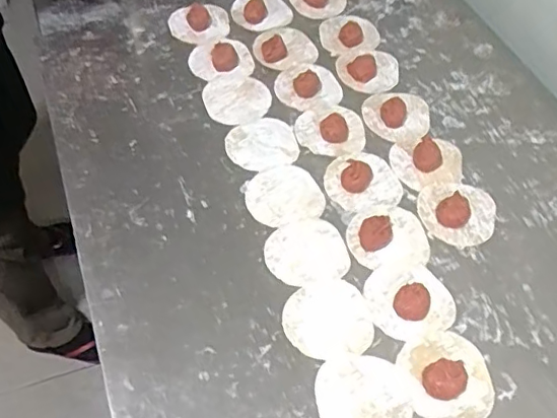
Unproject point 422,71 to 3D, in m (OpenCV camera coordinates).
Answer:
(0.187, -0.179, 0.762)

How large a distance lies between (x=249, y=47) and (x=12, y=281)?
652mm

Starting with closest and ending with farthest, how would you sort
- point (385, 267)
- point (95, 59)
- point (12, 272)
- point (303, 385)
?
point (303, 385), point (385, 267), point (95, 59), point (12, 272)

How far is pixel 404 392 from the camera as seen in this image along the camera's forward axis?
20.06 inches

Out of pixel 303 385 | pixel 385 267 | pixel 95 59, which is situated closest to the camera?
pixel 303 385

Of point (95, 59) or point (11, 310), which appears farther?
point (11, 310)

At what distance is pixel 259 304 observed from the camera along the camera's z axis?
21.81 inches

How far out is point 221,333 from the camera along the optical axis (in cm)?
53.5

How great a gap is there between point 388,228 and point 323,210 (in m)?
0.072

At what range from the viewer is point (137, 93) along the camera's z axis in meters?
0.713

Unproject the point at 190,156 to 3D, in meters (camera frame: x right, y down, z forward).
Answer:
(-0.101, -0.060, 0.661)

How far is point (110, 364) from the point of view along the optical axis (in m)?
0.513

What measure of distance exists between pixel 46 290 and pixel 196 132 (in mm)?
618

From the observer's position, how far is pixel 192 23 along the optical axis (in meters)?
0.775

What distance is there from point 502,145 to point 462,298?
0.219m

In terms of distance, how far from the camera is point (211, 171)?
2.119 ft

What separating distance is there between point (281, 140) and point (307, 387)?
0.292 m

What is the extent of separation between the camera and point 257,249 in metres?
0.590

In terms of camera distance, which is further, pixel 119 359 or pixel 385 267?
pixel 385 267

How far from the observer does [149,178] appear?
63.5cm

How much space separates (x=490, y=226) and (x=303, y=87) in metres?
0.272

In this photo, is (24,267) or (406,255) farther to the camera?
(24,267)

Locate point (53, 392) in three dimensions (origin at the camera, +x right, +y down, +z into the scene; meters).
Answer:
(-0.499, 0.406, 1.271)
